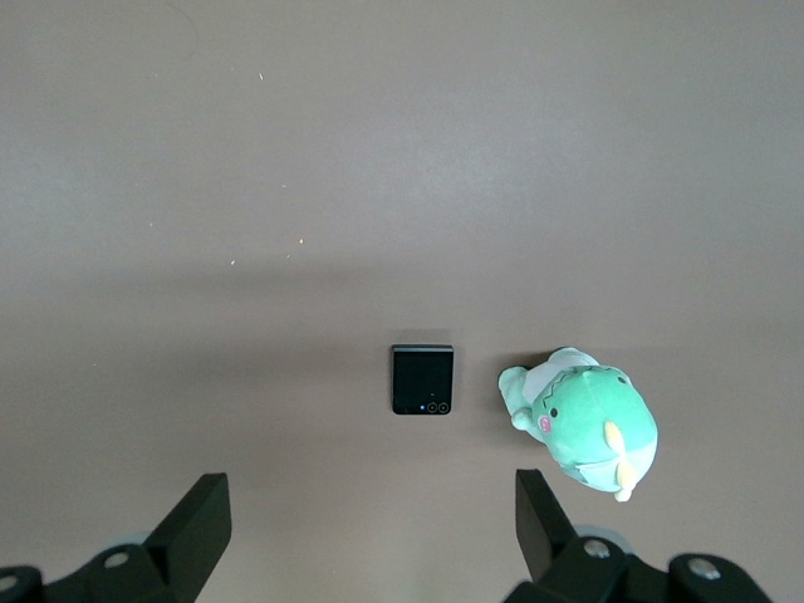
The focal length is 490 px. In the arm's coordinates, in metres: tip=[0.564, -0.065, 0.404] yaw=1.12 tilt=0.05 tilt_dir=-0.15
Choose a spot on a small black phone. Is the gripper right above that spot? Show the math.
Small black phone: pixel (420, 367)
Where the gripper would land: (386, 296)
Gap right in the image ≈ 0.037 m
Gap up in the image ≈ -0.082 m
Image right, in the arm's axes = (cos(yaw), sin(yaw)) = (cos(1.12), sin(1.12)) = (0.436, 0.900)
Image up, in the arm's axes = (-sin(yaw), cos(yaw)) = (-0.900, 0.436)
Move = gap right × image right + gap up × image up = 0.037 × (0.436, 0.900) + (-0.082) × (-0.900, 0.436) = (0.090, -0.002) m
Goal = tip + move = (0.564, -0.065) + (0.090, -0.002) = (0.654, -0.067) m
Distance to move = √(0.090² + (-0.002)²) = 0.090 m
Lined up (within 0.02 m)? 0.090 ≥ 0.02, so no
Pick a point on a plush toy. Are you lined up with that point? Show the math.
Plush toy: pixel (582, 407)
Where the gripper would land: (386, 296)
Gap right in the image ≈ 0.169 m
Gap up in the image ≈ -0.073 m
Image right, in the arm's axes = (cos(yaw), sin(yaw)) = (cos(1.12), sin(1.12)) = (0.436, 0.900)
Image up, in the arm's axes = (-sin(yaw), cos(yaw)) = (-0.900, 0.436)
Move = gap right × image right + gap up × image up = 0.169 × (0.436, 0.900) + (-0.073) × (-0.900, 0.436) = (0.139, 0.120) m
Goal = tip + move = (0.564, -0.065) + (0.139, 0.120) = (0.703, 0.055) m
Distance to move = √(0.139² + 0.120²) = 0.184 m
Lined up (within 0.02 m)? 0.184 ≥ 0.02, so no
